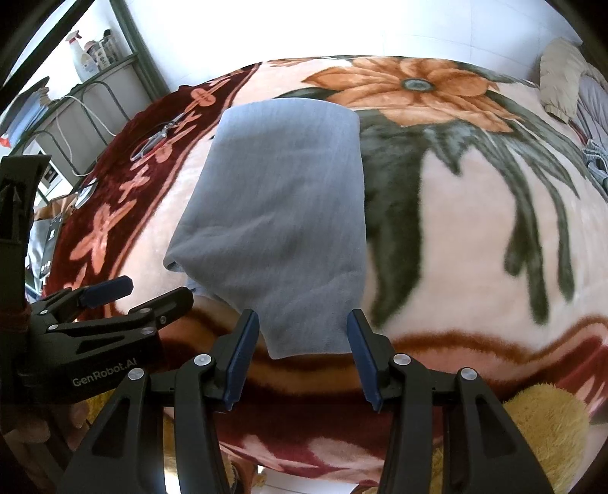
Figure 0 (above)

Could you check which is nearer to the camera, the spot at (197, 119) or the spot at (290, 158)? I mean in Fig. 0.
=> The spot at (290, 158)
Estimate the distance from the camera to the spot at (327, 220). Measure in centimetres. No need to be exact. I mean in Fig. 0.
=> 16 centimeters
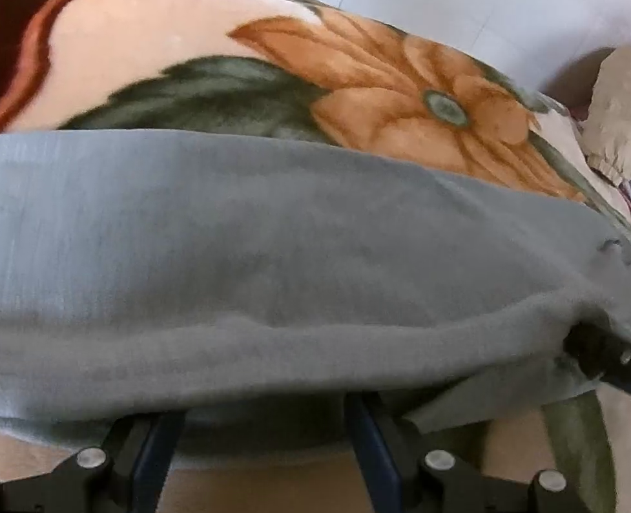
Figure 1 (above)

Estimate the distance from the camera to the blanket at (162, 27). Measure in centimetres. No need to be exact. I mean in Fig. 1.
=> 31 centimeters
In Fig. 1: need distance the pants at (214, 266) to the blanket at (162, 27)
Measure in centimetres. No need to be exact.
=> 29 centimeters
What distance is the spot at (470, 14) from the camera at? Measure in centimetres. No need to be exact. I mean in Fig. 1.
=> 68 centimeters
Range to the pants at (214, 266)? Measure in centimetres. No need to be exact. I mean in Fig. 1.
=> 15 centimeters
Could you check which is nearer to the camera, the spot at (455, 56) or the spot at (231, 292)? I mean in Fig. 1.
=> The spot at (231, 292)
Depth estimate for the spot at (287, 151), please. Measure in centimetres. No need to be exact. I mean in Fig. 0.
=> 19 centimeters
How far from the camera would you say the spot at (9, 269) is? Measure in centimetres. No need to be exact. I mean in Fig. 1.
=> 12 centimeters
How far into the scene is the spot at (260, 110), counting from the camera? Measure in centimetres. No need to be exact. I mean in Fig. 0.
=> 20 centimeters
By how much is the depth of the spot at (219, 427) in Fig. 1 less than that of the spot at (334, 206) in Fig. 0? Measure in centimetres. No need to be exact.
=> 5 centimeters
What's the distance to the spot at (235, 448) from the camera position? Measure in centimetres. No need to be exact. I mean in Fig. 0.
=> 15 centimeters
